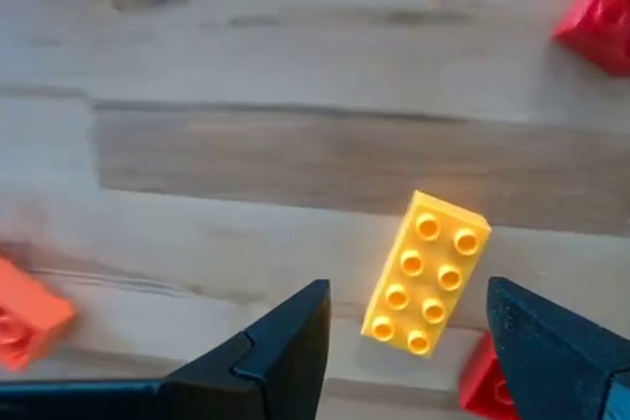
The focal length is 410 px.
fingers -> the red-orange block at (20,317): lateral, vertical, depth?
6.7 inches left; 1.8 inches down; 2.3 inches forward
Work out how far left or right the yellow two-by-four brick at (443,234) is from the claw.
0.6 inches right
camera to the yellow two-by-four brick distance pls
6.2 inches
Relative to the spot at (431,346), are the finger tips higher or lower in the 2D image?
higher
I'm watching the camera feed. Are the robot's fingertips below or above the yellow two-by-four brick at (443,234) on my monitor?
below
